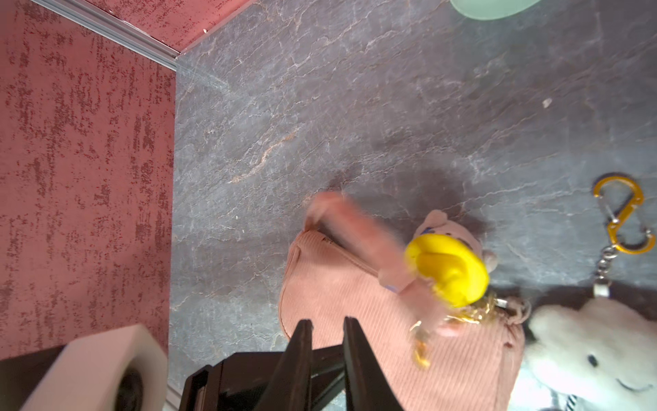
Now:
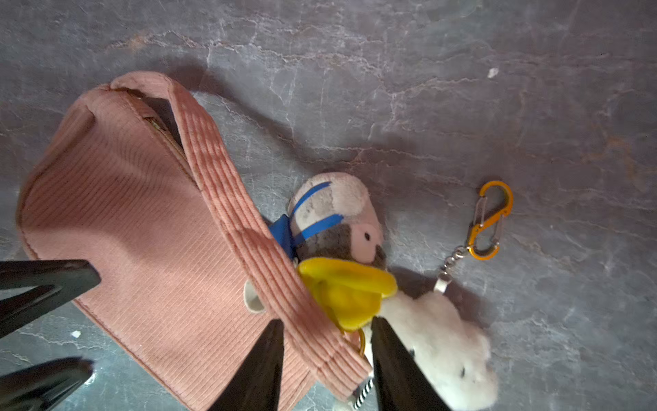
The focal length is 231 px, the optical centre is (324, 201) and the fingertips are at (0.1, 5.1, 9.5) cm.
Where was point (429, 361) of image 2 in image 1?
[617, 364]
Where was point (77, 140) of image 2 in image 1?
[295, 265]
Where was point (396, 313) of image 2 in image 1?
[557, 324]
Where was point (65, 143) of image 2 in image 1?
[291, 269]
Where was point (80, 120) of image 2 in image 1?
[296, 254]
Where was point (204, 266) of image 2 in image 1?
[381, 323]
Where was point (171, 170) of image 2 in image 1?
[343, 263]
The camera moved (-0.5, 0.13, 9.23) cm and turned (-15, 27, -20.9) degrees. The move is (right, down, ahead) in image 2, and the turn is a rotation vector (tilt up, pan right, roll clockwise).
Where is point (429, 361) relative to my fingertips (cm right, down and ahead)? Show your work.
Same point in image 1: (617, 364)
Lens distortion: small
Corrected for the turn = (617, 364) rotated by (15, -27, 20.9) degrees = (379, 298)
Parallax in y = 298 - 361 = -63 px
Pixels from centre = 298 - 201 = 97 px
Depth = (focal length * move down - pixels from centre * move ahead) / parallax = (231 * 0.13 - 97 * 9.23) / (-63) = (30.03 - 895.31) / (-63) = -865.28 / (-63) = 13.7 cm
Right of the camera: about 6.3 cm
Down from the camera: about 8.9 cm
From the fingertips = (right, down, depth) - fingertips = (6.3, 8.9, 13.7) - (0.1, 5.1, 9.5) = (6.2, 3.8, 4.2) cm
Would the fingertips close on that exact spot? no
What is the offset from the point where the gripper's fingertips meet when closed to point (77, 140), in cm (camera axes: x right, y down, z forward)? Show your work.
Same point in image 1: (295, 265)
Lens distortion: small
Corrected for the turn = (295, 265) rotated by (15, -27, 20.9) degrees = (158, 170)
Parallax in x = 158 - 77 = 81 px
Pixels from centre = 158 - 324 = -166 px
Depth = (focal length * move right - pixels from centre * move ahead) / parallax = (231 * (-0.5) - (-166) * 9.23) / 81 = (-115.5 - (-1532.18)) / 81 = 1416.68 / 81 = 17.5 cm
Right of the camera: about -18.7 cm
Down from the camera: about -4.3 cm
From the fingertips = (right, down, depth) - fingertips = (-18.7, -4.3, 17.5) - (0.1, 5.1, 9.5) = (-18.8, -9.4, 8.0) cm
Would the fingertips close on that exact spot? no
